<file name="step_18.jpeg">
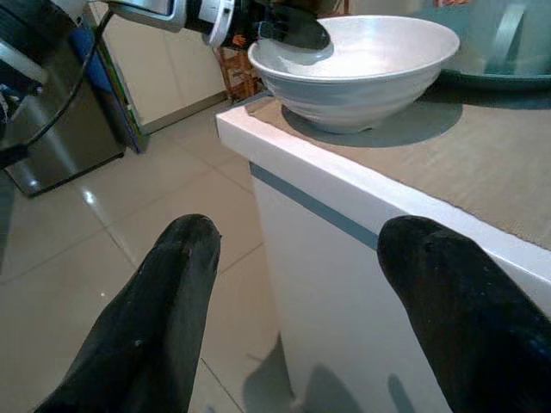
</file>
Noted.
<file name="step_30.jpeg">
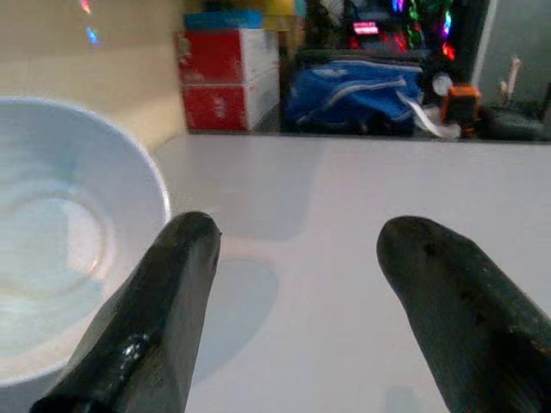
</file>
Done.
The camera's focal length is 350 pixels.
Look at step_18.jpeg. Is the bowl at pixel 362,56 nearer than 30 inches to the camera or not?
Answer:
Yep
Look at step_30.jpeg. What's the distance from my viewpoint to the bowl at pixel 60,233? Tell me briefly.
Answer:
Approximately 9.7 inches.
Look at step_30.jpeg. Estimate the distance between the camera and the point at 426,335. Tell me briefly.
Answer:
3.2 inches.
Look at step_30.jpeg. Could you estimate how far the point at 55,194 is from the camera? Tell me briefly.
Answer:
9.7 inches.
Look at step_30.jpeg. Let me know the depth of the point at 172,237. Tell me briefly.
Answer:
Roughly 3.3 inches from the viewpoint.
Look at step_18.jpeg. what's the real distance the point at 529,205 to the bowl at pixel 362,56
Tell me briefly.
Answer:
approx 7.9 inches
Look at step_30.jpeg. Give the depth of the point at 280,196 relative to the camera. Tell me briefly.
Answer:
I'd say 18.3 inches.
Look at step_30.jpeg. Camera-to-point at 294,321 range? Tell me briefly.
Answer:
The depth is 10.6 inches.
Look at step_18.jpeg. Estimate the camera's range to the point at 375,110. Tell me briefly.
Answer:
Close to 9.9 inches.
